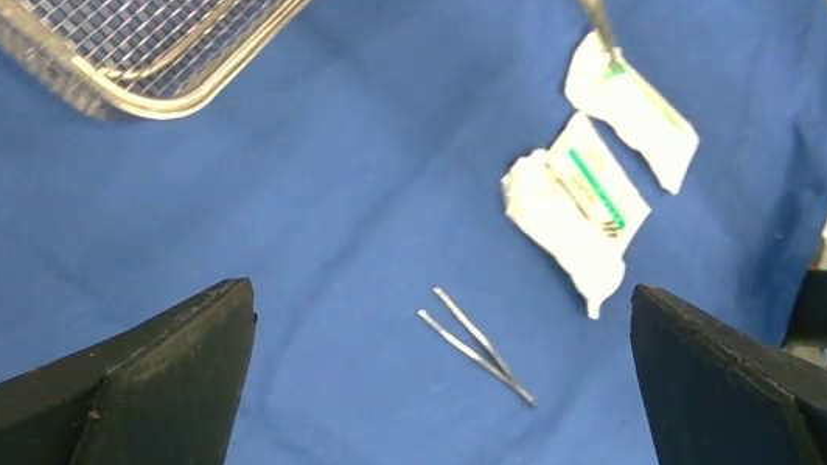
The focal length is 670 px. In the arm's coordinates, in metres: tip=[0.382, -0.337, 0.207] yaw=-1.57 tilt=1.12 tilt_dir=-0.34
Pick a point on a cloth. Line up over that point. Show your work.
Cloth: pixel (8, 224)
Spot straight below the gripper: (209, 301)
Offset right in the picture ~ -0.078 m
Offset up in the picture ~ 0.028 m
Picture right, in the arm's axes = (cos(yaw), sin(yaw)) = (cos(-1.57), sin(-1.57)) = (0.001, -1.000)
Picture up, in the arm's axes = (-sin(yaw), cos(yaw)) = (1.000, 0.001)
Move = offset right * picture right + offset up * picture up = -0.078 * (0.001, -1.000) + 0.028 * (1.000, 0.001) = (0.028, 0.078) m
Goal = tip + move = (0.382, -0.337) + (0.028, 0.078) = (0.410, -0.259) m
Length of the move = sqrt(0.028**2 + 0.078**2) = 0.083 m
Lined up before the move (within 0.02 m)? 0.083 >= 0.02, so no
